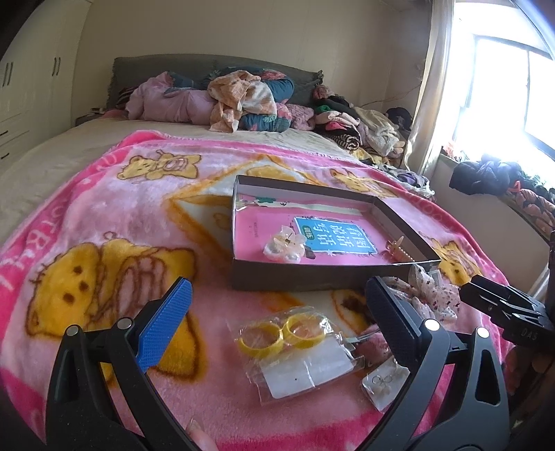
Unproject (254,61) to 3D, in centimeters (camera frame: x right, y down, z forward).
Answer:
(-22.3, -157.4, 167.2)

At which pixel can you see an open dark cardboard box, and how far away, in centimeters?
(295, 278), 20.0 centimeters

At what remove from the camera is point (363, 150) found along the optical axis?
1.63 metres

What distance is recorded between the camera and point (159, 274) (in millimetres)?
180

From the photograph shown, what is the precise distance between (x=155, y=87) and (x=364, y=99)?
2231 millimetres

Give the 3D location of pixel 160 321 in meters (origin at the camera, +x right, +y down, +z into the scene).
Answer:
(-0.048, 0.041, 0.071)

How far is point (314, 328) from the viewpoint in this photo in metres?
0.16

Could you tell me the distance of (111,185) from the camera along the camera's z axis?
31.8cm

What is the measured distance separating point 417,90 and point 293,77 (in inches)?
50.49

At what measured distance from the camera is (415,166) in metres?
1.60

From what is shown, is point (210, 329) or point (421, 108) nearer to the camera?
point (210, 329)

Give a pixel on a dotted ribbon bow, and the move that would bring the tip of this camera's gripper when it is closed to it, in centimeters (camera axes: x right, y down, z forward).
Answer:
(434, 295), offset (17.3, 4.7, 4.8)

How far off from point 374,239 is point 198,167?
396mm

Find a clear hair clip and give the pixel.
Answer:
(283,248)

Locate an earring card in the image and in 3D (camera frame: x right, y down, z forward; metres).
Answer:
(385, 382), at (0.092, 0.137, 0.126)

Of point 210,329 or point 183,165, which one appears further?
point 183,165

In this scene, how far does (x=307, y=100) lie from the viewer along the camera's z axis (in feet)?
6.03

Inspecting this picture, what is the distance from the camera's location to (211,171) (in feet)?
1.48

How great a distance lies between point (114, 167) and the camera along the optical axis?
389 millimetres

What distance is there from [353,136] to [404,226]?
1468 millimetres

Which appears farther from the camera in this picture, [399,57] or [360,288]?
[399,57]
